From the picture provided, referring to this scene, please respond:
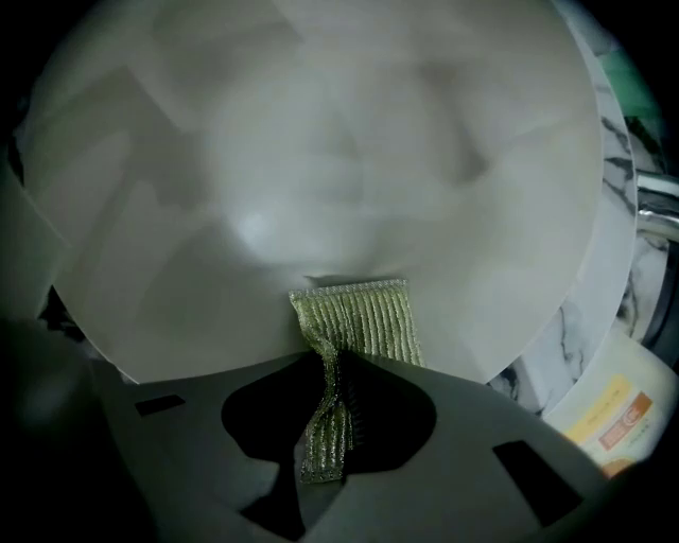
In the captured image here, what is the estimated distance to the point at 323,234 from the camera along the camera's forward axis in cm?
10.1

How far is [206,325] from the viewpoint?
0.08 meters

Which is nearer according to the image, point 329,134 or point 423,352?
point 329,134

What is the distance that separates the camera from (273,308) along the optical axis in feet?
0.32

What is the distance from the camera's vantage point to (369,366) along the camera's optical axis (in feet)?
0.26

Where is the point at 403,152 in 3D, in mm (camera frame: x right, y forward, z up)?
(44, 88, 80)

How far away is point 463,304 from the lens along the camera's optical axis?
93 mm

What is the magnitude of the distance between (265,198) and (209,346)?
9.8cm

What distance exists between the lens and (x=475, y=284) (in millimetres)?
90

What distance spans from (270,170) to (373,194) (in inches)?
2.72

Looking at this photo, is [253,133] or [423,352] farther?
[423,352]

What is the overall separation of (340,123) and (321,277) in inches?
4.02

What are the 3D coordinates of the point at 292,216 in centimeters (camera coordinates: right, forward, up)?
(-2.9, 9.8, 3.5)

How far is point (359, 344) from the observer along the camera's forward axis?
0.344 ft

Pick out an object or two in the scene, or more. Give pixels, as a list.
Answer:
- soap bottle [605,408]

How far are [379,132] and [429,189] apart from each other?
0.05 metres

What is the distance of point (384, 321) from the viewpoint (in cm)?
10.9
